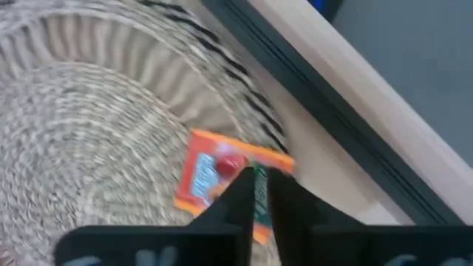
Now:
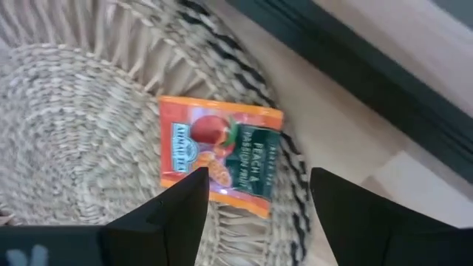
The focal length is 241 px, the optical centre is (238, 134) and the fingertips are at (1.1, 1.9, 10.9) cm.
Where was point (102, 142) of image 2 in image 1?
[121, 158]
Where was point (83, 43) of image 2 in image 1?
[130, 72]
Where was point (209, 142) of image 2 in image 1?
[229, 174]
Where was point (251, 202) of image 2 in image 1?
[258, 231]
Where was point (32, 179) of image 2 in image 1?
[28, 183]
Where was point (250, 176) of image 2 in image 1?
[260, 209]
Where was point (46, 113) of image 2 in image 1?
[71, 123]
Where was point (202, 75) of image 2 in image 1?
[233, 119]
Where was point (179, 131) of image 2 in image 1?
[204, 161]
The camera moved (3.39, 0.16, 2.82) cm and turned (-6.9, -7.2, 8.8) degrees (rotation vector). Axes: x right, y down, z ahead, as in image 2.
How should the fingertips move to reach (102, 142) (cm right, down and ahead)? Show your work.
Same point in image 1: (121, 158)
Lens distortion: small
Without the rotation = (121, 158) rotated by (6.9, 7.2, -8.8) degrees = (160, 143)
Shift in x = 160 − 102 = 58 px
Pixels from centre = 160 − 238 = -78 px
Depth = (focal length × move right − pixels from centre × move ahead) ÷ shift = (241 × 3.39 − (-78) × 2.82) ÷ 58 = (816.99 − (-219.96)) ÷ 58 = 1036.95 ÷ 58 = 17.9 cm
Right of the camera = (x − centre x) × depth ÷ focal length = (102 − 238) × 17.9 ÷ 241 = -10.1 cm
Down from the camera = (y − centre y) × depth ÷ focal length = (142 − 134) × 17.9 ÷ 241 = 0.6 cm
Offset = (right, down, depth) − fingertips = (-10.1, 0.6, 17.9) − (1.1, 1.9, 10.9) = (-11.2, -1.3, 7.0) cm
Would closing now pinch that exact spot? no
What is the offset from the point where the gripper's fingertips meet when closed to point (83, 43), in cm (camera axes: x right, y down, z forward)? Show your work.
Same point in image 1: (130, 72)
Lens distortion: small
Without the rotation = (130, 72) rotated by (6.9, 7.2, -8.8) degrees = (151, 59)
Shift in x = 151 − 83 = 68 px
Pixels from centre = 151 − 238 = -87 px
Depth = (focal length × move right − pixels from centre × move ahead) ÷ shift = (241 × 3.39 − (-87) × 2.82) ÷ 68 = (816.99 − (-245.34)) ÷ 68 = 1062.33 ÷ 68 = 15.6 cm
Right of the camera ≈ -10.2 cm
Down from the camera ≈ -6.0 cm
Offset = (right, down, depth) − fingertips = (-10.2, -6.0, 15.6) − (1.1, 1.9, 10.9) = (-11.3, -7.9, 4.7) cm
Would closing now pinch that exact spot? no
